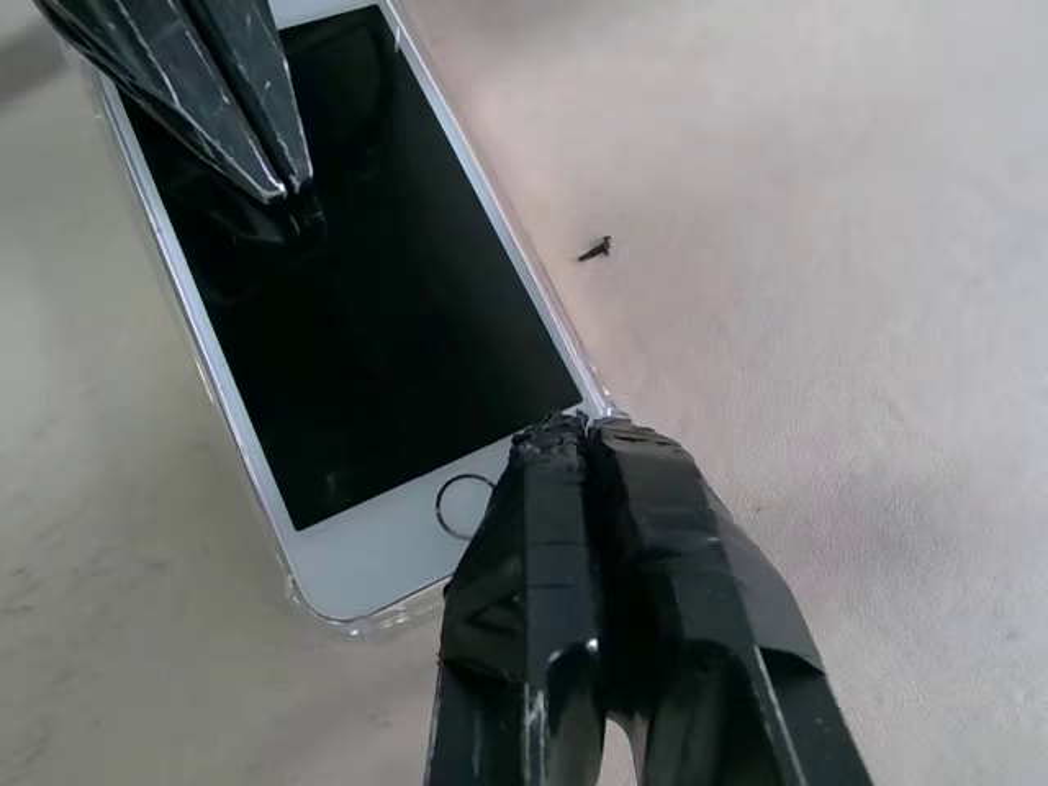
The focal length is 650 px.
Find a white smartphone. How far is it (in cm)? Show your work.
Pixel: (398, 424)
Endpoints: (200, 366), (519, 228)
Size in pixels = √((519 − 200)² + (366 − 228)²) = 348 px
True size ≈ 5.8 cm
Depth = focal length × true size / size in pixels = 650 × 5.8 / 348 = 10.8 cm
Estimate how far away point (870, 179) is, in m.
0.12
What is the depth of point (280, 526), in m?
0.10
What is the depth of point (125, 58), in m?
0.09
